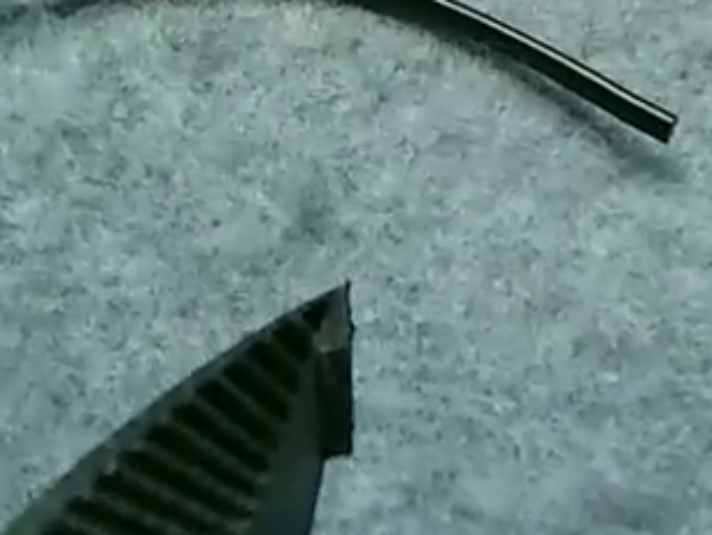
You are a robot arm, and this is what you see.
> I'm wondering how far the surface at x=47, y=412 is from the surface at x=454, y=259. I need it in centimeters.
7
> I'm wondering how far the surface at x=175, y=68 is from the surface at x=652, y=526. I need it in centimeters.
10
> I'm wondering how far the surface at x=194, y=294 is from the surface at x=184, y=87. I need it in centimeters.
3
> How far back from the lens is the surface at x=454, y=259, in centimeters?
16
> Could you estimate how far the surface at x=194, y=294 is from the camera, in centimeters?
16
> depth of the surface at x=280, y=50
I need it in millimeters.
166
